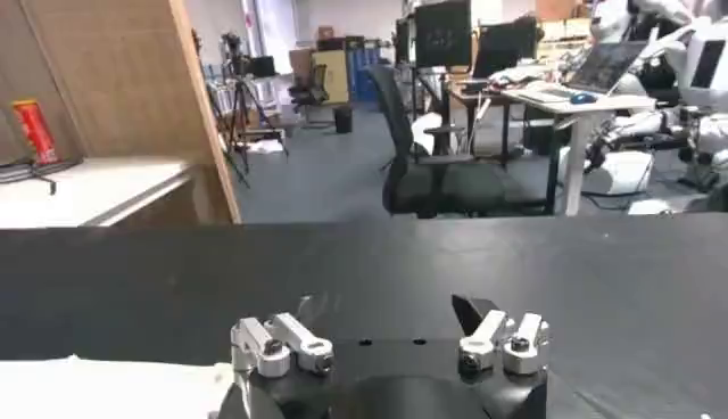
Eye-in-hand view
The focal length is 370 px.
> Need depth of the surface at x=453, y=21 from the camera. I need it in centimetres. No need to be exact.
206 cm
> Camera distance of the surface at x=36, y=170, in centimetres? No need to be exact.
118 cm
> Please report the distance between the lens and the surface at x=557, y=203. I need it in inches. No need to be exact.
98 in
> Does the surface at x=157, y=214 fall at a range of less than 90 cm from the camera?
nope
